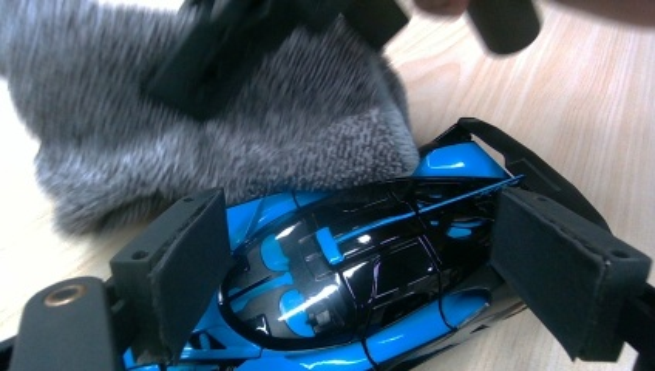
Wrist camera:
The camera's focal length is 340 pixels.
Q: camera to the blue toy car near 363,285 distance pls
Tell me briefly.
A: 3.7 inches from the camera.
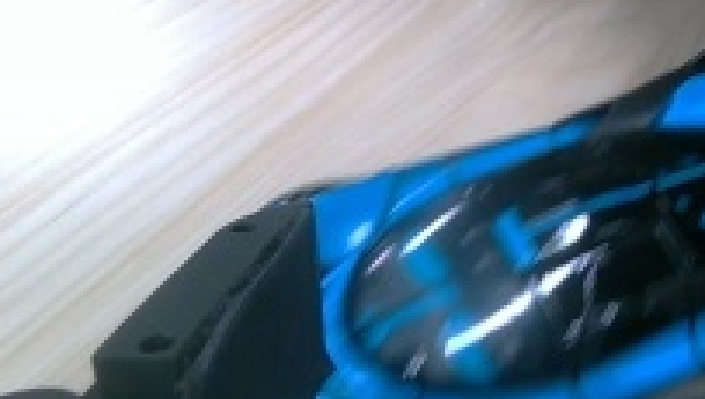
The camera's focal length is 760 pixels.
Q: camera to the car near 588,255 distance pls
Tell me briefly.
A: 5.2 inches from the camera.
